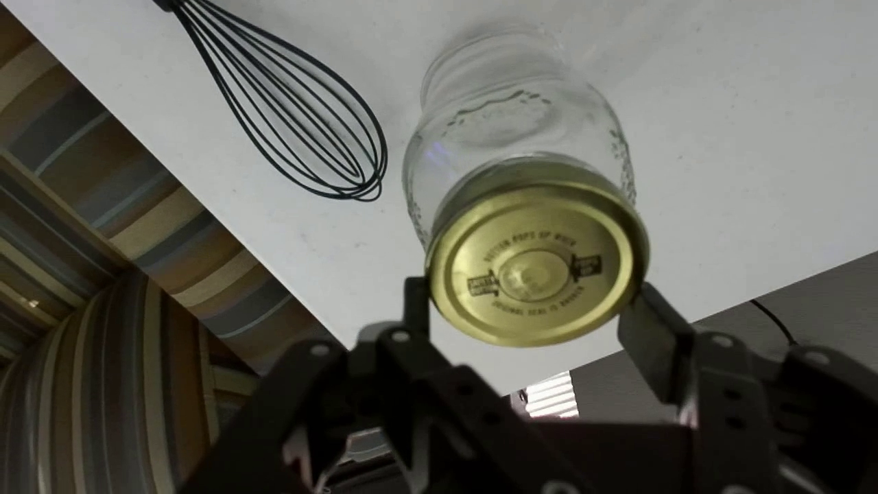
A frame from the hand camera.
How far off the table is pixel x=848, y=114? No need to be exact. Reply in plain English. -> Relative to the table, the height of pixel x=848, y=114 is 0 centimetres.
